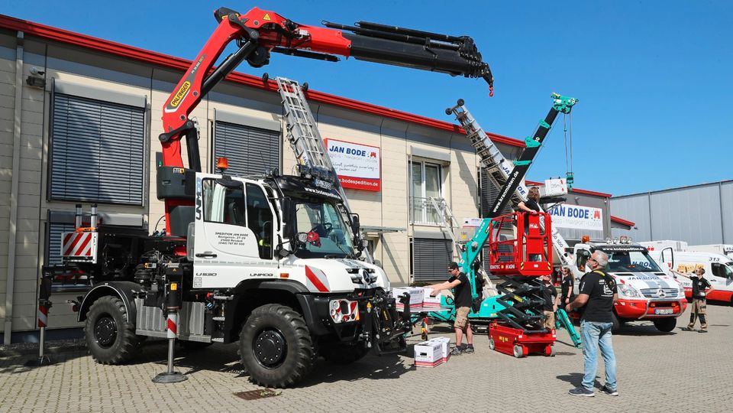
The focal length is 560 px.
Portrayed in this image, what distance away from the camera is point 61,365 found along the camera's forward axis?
9023mm

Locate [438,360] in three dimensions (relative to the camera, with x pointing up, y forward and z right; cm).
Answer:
(-252, 921, 118)

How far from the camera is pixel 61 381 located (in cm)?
780

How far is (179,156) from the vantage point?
981 centimetres

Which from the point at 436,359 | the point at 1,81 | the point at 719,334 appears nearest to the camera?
the point at 436,359

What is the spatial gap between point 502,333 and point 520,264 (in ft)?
4.59

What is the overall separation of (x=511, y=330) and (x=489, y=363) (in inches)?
43.5

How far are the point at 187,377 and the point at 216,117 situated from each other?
738 cm

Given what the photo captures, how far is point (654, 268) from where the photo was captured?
14.5 metres

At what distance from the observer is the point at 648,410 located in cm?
632

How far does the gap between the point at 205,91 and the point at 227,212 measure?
3202mm

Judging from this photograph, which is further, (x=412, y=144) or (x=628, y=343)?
(x=412, y=144)

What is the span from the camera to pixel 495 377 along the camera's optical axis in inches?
322

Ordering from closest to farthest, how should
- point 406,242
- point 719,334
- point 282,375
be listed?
point 282,375
point 719,334
point 406,242

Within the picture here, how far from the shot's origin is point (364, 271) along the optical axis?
26.3 ft

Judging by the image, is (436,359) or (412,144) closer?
(436,359)

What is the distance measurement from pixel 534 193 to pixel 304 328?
6.00 meters

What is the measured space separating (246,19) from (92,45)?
4.25 meters

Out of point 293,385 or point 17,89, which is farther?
point 17,89

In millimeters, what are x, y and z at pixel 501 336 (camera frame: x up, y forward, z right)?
(-2394, 10414, 2493)

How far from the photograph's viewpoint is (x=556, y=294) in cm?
1299

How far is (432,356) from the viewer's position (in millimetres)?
8898

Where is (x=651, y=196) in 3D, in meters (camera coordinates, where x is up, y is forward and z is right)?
(0.76, 44.91, 22.75)
